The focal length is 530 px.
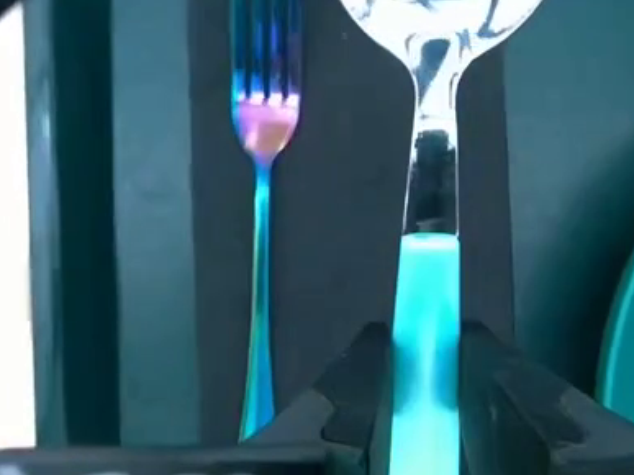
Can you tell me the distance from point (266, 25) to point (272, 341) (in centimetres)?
11.8

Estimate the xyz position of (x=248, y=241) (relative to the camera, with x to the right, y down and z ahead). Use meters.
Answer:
(-0.025, 0.002, 0.204)

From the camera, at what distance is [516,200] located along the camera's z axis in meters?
0.204

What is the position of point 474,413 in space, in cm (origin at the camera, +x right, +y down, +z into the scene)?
(2.6, 2.9, 8.3)

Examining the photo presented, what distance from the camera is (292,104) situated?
0.662 feet

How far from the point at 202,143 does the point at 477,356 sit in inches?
5.81

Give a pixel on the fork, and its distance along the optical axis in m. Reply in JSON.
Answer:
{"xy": [262, 200], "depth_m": 0.202}

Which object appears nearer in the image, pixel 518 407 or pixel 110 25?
pixel 518 407

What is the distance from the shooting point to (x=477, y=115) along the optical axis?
0.666ft

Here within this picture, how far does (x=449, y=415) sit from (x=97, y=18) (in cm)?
18.2

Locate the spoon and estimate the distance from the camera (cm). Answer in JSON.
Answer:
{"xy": [426, 200], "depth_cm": 9.2}

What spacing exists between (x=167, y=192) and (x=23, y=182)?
0.050 m

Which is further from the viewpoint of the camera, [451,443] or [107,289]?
[107,289]

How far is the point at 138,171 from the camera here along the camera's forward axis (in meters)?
0.203

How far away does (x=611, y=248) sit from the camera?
0.670 ft

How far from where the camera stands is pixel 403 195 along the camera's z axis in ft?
0.666

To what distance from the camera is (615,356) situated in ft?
0.573

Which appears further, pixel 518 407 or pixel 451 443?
pixel 451 443

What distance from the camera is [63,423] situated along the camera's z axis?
18.9cm
